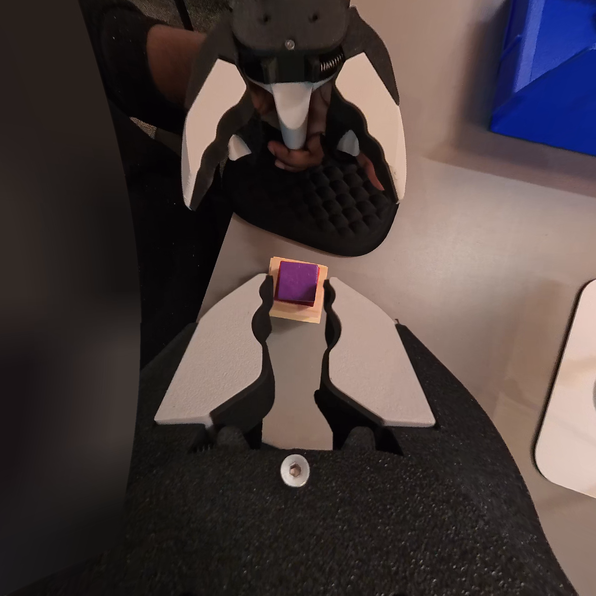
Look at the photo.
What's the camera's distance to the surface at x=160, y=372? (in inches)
Maybe 2.9 inches.
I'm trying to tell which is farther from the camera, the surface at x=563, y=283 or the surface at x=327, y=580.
My answer is the surface at x=563, y=283.
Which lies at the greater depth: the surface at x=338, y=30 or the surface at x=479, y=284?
Probably the surface at x=479, y=284.
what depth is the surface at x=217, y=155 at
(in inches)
Its depth is about 6.3 inches.
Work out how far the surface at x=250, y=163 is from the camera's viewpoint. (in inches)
Somewhere near 10.0 inches.
